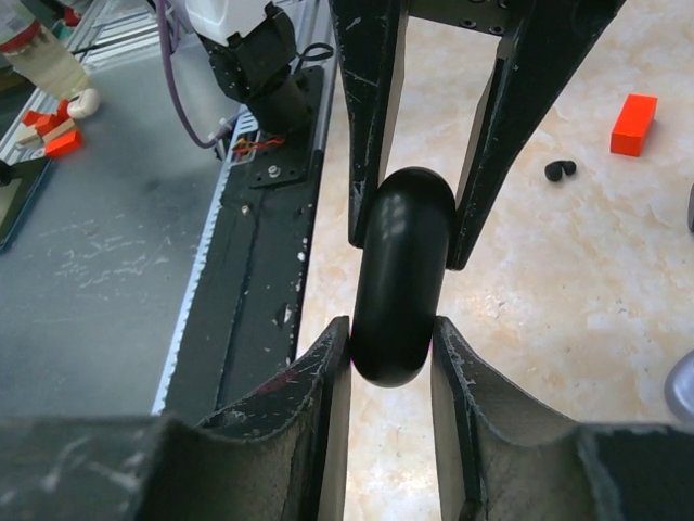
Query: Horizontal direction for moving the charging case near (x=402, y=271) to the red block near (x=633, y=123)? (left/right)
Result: Right.
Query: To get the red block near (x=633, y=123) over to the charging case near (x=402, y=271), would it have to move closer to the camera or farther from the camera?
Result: Closer.
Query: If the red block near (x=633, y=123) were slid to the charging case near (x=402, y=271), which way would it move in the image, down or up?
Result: Down.
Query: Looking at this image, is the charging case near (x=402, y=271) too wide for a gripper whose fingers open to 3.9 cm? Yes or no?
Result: No.
